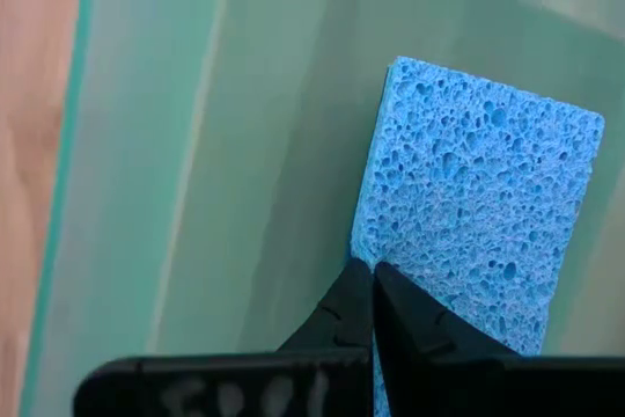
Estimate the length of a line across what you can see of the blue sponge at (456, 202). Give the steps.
True size ≈ 6.3 cm
Edge pixels: (364, 176), (570, 235)
Apparent size = √((570 - 364)² + (235 - 176)²) = 214 px
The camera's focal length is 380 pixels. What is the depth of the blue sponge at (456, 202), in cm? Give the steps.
Distance from the camera = focal length × true size / apparent size = 380 × 6.3 / 214 = 11.2 cm
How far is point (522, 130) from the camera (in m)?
0.104
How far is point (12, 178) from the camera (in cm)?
10.0
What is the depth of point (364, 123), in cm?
12.0
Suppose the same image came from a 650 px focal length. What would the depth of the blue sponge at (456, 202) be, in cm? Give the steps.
Distance from the camera = focal length × true size / apparent size = 650 × 6.3 / 214 = 19.1 cm
